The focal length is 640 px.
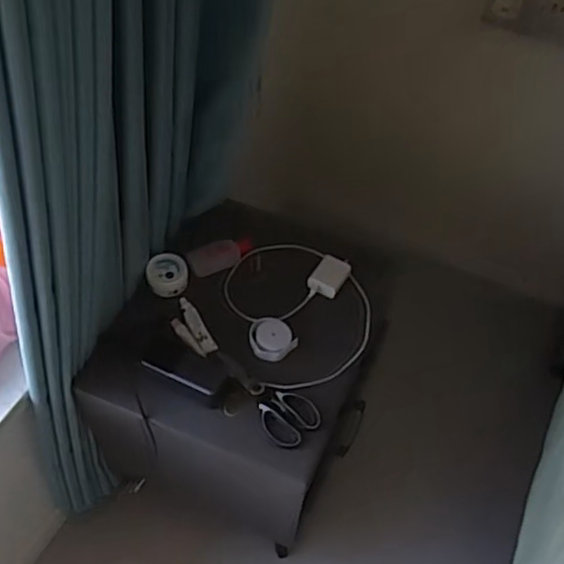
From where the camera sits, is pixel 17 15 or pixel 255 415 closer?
pixel 17 15

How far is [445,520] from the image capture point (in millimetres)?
1531

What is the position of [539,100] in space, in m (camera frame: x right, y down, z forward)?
(0.532, -0.368, 1.383)

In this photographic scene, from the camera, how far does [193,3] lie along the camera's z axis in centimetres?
85.6

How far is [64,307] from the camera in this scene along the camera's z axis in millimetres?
837

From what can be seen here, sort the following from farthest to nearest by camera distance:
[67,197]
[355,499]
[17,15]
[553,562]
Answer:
[355,499], [553,562], [67,197], [17,15]

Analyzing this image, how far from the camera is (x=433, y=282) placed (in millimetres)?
1657

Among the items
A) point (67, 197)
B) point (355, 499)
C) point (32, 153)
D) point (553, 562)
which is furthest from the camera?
point (355, 499)

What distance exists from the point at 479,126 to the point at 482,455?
2.526ft

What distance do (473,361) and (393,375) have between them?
9.80 inches

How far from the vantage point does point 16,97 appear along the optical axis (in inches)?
24.41

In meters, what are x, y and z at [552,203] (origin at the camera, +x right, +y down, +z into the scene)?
(0.583, -0.164, 1.414)

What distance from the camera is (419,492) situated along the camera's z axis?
1.59 metres

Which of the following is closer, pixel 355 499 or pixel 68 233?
pixel 68 233

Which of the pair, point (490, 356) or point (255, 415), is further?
point (490, 356)

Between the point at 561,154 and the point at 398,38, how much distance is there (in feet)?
1.59

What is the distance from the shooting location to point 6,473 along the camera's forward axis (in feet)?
3.19

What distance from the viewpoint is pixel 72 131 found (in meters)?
0.69

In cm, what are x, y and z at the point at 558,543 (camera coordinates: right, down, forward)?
(40.2, 37.9, 89.2)

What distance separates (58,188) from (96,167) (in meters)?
0.06

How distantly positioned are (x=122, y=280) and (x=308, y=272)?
0.30 metres

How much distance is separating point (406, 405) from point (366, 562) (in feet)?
1.39

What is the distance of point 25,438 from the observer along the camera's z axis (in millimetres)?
964
